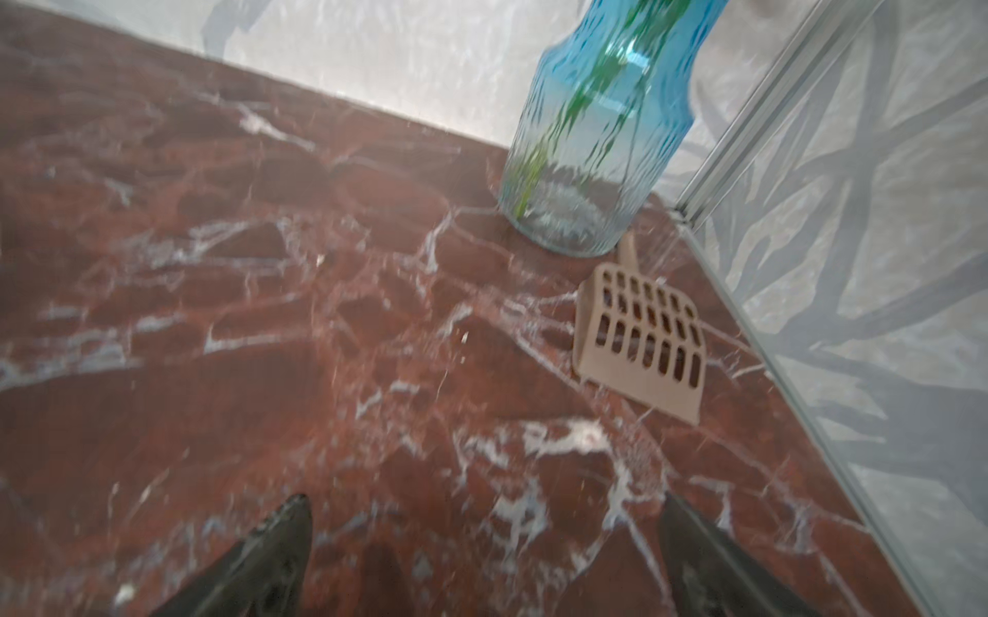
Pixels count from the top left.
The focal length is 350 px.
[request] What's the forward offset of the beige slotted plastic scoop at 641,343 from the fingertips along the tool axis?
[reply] The beige slotted plastic scoop at 641,343: 5.2in.
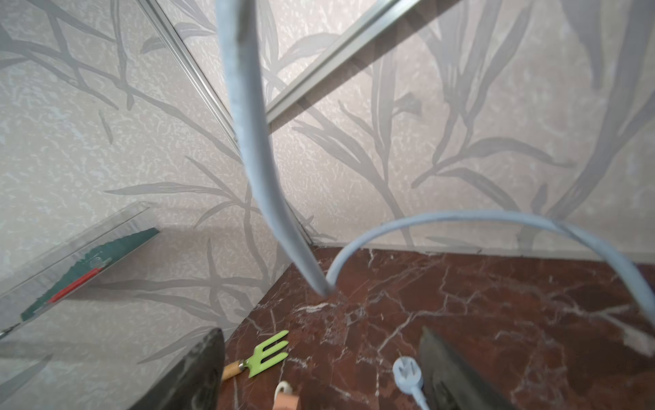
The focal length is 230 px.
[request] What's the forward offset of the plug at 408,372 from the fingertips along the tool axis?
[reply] The plug at 408,372: 4.8in.
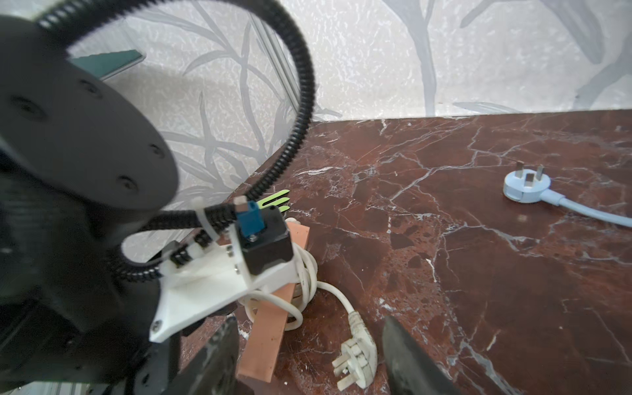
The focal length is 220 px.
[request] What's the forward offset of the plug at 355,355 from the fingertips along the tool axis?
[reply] The plug at 355,355: 2.1in.
